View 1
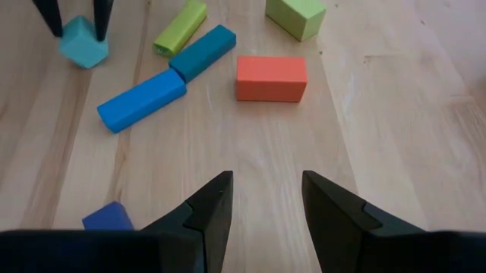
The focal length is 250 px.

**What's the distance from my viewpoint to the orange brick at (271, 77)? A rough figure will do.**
~21 centimeters

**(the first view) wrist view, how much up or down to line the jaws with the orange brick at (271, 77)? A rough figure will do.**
up by 3 centimeters

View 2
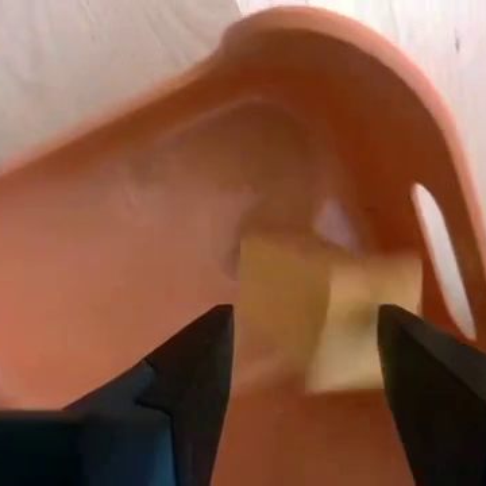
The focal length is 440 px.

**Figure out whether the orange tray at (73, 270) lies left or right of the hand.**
left

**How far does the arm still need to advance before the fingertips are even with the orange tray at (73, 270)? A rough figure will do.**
~7 centimeters

